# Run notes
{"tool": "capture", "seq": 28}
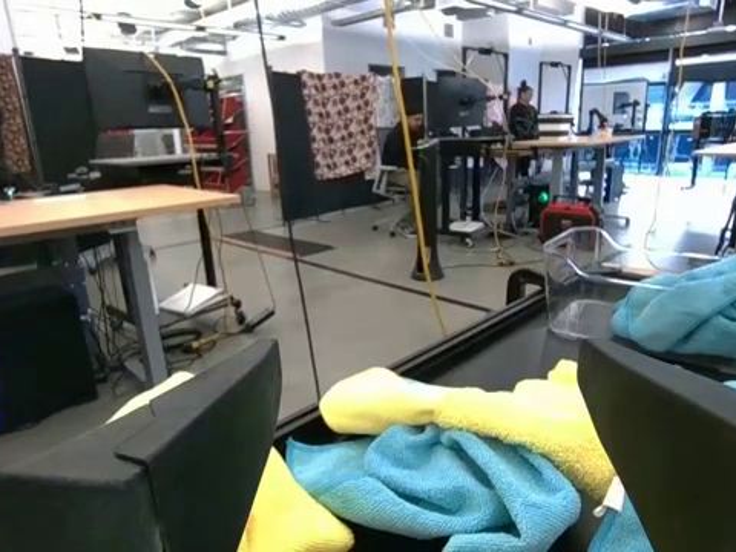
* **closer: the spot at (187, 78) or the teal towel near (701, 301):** the teal towel near (701, 301)
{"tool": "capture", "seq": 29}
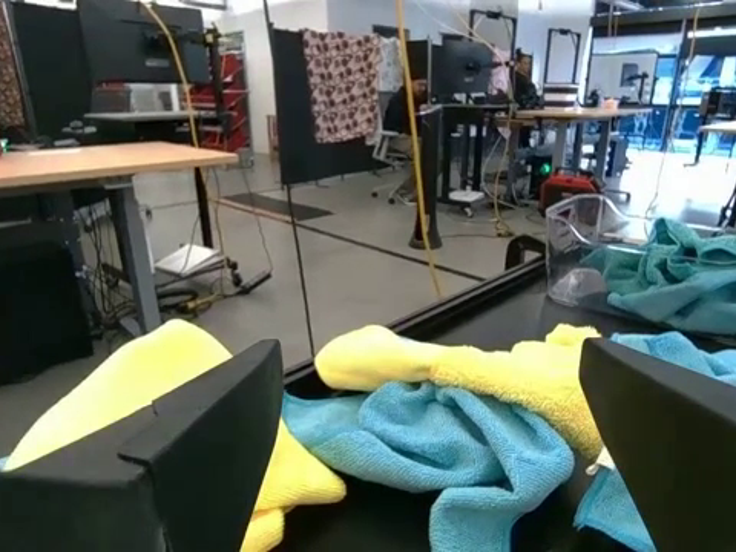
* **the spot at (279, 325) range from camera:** 2.46 m
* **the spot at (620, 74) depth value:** 4.50 m
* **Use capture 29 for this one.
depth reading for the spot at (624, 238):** 0.62 m
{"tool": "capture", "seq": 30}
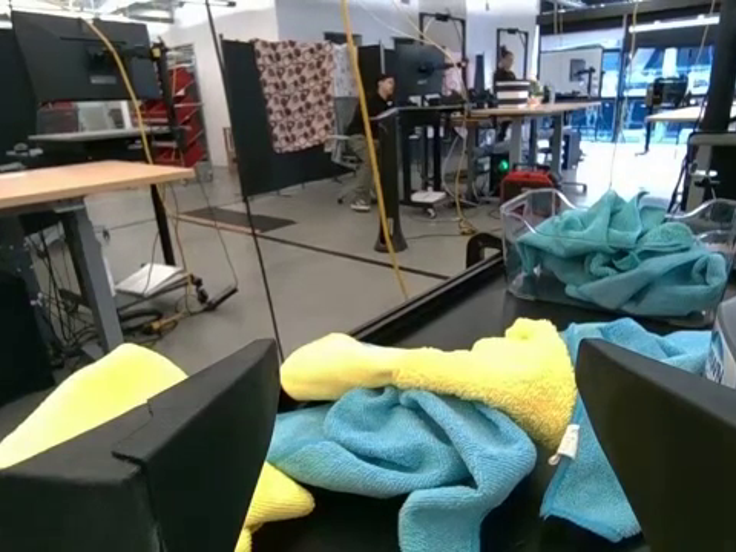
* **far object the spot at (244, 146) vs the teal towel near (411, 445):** the spot at (244, 146)
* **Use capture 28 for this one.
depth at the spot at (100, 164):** 2.41 m
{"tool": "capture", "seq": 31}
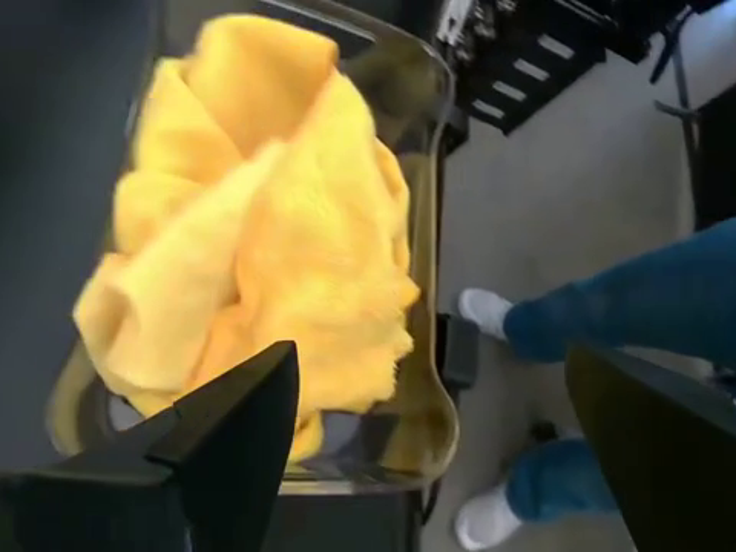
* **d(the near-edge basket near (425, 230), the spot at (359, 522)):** 0.19 m
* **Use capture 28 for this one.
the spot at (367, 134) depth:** 5.46 m
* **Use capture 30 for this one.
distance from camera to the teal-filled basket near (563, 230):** 0.61 m
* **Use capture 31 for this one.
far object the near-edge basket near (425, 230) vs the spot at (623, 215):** the spot at (623, 215)
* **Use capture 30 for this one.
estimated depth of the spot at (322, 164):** 5.55 m
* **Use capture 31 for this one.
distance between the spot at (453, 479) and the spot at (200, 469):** 1.21 m
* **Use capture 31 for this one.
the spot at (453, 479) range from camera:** 1.16 m
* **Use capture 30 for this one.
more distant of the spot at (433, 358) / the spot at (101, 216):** the spot at (101, 216)
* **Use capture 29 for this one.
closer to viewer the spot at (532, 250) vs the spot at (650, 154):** the spot at (532, 250)
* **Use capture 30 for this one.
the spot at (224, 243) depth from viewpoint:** 4.01 m
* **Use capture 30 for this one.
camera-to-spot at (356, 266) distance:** 3.30 m
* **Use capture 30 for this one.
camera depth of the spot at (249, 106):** 4.74 m
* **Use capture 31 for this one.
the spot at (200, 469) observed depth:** 0.07 m
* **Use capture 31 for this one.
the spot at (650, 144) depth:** 1.96 m
